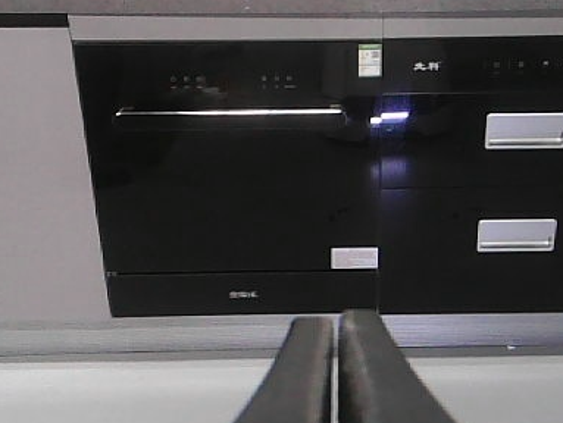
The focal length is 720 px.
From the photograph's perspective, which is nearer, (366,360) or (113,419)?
(366,360)

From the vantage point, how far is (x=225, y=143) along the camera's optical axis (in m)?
1.436

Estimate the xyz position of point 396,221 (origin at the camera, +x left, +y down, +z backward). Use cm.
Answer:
(-23.9, 2.0, -150.8)

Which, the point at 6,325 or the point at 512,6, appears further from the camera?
the point at 6,325

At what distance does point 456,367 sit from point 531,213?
15.12 inches

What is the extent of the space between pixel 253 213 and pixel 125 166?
270mm

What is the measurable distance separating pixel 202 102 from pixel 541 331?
2.964 ft

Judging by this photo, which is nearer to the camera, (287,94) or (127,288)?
(287,94)

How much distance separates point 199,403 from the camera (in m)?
1.538

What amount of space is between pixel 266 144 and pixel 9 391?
0.763 m

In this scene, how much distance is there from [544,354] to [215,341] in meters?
0.740

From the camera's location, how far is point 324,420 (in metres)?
0.088

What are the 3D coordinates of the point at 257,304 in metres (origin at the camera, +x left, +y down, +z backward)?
(0.050, 0.203, -1.606)

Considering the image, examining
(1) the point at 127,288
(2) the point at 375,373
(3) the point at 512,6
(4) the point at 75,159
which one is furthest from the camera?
(1) the point at 127,288

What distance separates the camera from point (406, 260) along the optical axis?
154.9 cm

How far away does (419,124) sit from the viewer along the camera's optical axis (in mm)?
1414

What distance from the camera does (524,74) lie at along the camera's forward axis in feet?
4.465

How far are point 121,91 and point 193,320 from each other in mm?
533

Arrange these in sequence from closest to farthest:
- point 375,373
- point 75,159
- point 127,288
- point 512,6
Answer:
1. point 375,373
2. point 512,6
3. point 75,159
4. point 127,288

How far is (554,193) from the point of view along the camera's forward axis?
57.77 inches

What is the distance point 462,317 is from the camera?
63.53 inches

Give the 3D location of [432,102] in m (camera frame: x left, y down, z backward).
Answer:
(-0.294, -0.213, -1.393)

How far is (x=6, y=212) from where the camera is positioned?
1.522 m
